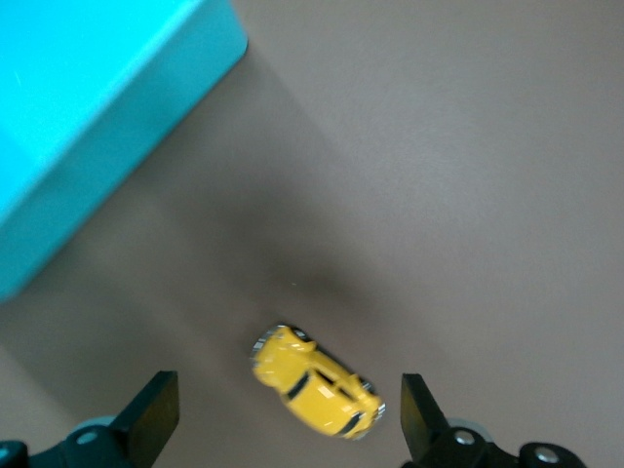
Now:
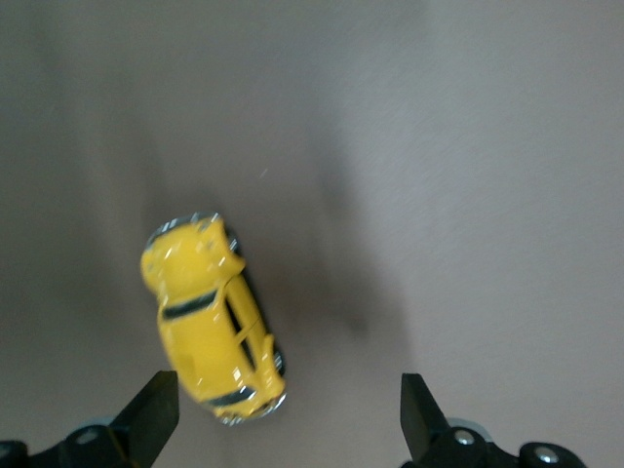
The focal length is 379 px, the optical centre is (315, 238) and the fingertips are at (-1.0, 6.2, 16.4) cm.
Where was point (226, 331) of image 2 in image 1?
[326, 388]
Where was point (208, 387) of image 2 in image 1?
[334, 424]
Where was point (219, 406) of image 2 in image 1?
[347, 431]
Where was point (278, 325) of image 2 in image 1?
[355, 364]
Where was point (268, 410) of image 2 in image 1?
[378, 419]
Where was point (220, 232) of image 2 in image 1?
[290, 332]
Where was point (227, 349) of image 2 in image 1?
[333, 397]
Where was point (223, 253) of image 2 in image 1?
[299, 343]
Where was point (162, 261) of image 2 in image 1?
[269, 367]
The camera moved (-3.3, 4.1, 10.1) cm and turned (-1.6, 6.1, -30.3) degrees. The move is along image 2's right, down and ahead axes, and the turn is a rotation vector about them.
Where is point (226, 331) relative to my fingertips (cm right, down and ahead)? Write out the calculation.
Same point in image 1: (326, 388)
Lens distortion: small
Without the rotation = (326, 388) rotated by (1.6, -6.1, 30.3) degrees = (213, 353)
Disparity in y = 353 - 331 = 22 px
Pixels from centre = 353 - 238 = 115 px
Depth = (focal length × move down - pixels from centre × move ahead) / disparity = (379 × 4.1 - 115 × 10.1) / 22 = (1553.9 - 1161.5) / 22 = 392.4 / 22 = 17.8 cm
Right of the camera = (x - centre x) × depth / focal length = (226 - 315) × 17.8 / 379 = -4.2 cm
Down from the camera = (y - centre y) × depth / focal length = (331 - 238) × 17.8 / 379 = 4.4 cm
Offset = (right, down, depth) - fingertips = (-4.2, 4.4, 17.8) - (-1.0, 6.2, 16.4) = (-3.2, -1.8, 1.4) cm
If I closed now, would that point be between the fingertips? maybe
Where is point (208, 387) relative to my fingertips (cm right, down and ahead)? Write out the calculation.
Same point in image 1: (334, 424)
Lens distortion: small
Without the rotation = (334, 424) rotated by (1.6, -6.1, 30.3) degrees = (202, 388)
Disparity in x = 202 - 208 = -6 px, too small to triangulate
Estimated depth ≈ 18.2 cm
Right of the camera = (x - centre x) × depth / focal length = (208 - 315) × 18.2 / 379 = -5.1 cm
Down from the camera = (y - centre y) × depth / focal length = (387 - 238) × 18.2 / 379 = 7.2 cm
Offset = (right, down, depth) - fingertips = (-5.1, 7.2, 18.2) - (-1.0, 6.2, 16.4) = (-4.1, 1.0, 1.8) cm
If I closed now, would that point be between the fingertips? no
